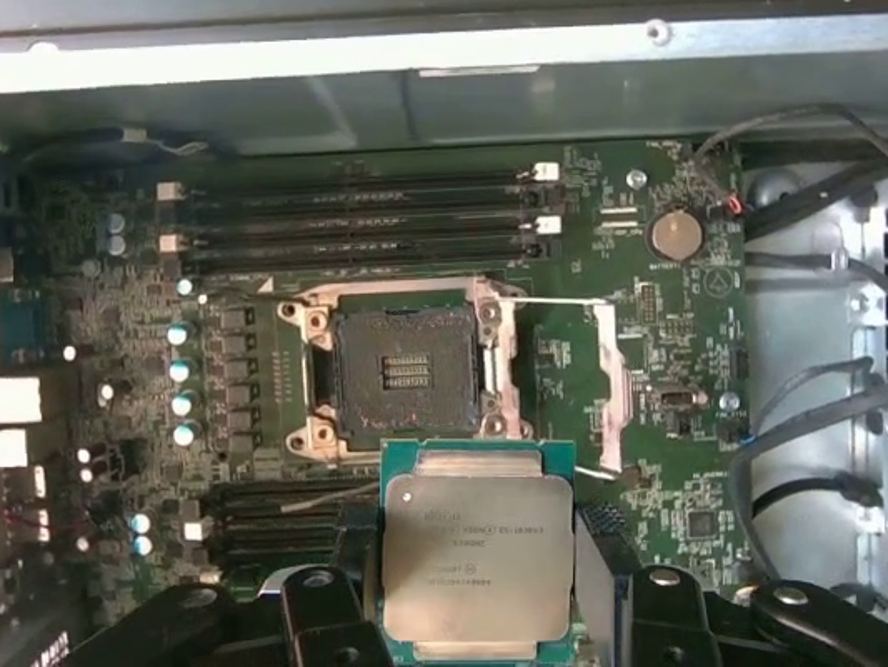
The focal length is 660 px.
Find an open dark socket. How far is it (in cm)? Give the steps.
Position in the image: (402, 367)
Edges: (334, 381), (477, 372)
Size in pixels = √((477 - 334)² + (381 - 372)²) = 143 px
True size ≈ 6.0 cm
Distance from the camera = focal length · true size / size in pixels = 660 · 6.0 / 143 = 27.7 cm
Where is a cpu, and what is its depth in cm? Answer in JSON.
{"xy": [473, 542], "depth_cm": 14.5}
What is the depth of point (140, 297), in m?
0.28
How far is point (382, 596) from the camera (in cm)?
14.4
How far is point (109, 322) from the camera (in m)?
0.28
